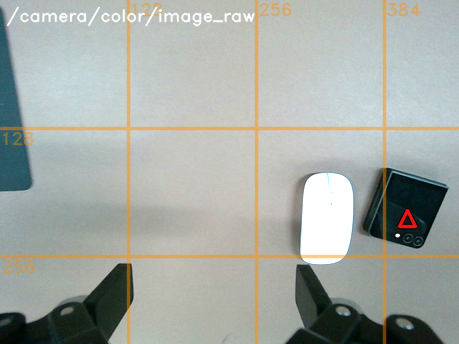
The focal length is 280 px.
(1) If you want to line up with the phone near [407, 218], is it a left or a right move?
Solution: The phone near [407, 218]? right.
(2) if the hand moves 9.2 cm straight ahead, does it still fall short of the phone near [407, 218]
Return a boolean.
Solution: True
